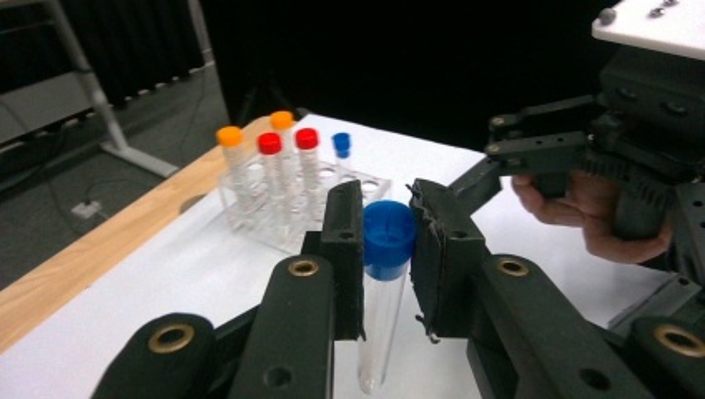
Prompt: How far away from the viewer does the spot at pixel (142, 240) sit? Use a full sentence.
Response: Seen from the camera, the spot at pixel (142, 240) lies at a depth of 41.9 cm.

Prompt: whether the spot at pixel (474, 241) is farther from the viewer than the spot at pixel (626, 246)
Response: No

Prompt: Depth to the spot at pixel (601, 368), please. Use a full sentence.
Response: In camera coordinates, the spot at pixel (601, 368) has a depth of 4.7 cm.

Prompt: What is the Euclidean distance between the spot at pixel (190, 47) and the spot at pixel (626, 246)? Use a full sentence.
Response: The real-world distance between the spot at pixel (190, 47) and the spot at pixel (626, 246) is approximately 264.4 cm.

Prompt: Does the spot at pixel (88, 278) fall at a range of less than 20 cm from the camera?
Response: No

